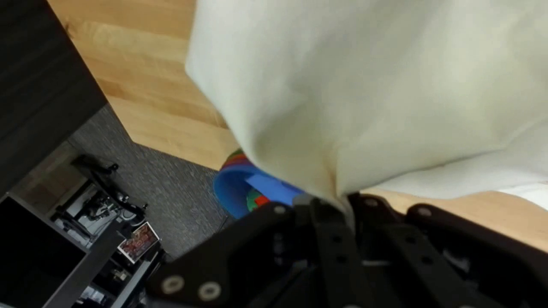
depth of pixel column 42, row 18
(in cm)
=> 54.6 centimetres
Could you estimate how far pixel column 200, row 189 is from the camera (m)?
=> 3.160 metres
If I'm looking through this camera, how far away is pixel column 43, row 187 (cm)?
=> 356.0 centimetres
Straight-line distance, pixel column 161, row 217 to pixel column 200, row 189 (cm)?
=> 180.8 centimetres
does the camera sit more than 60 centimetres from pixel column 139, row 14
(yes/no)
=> No
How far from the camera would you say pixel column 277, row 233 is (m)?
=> 0.111 metres
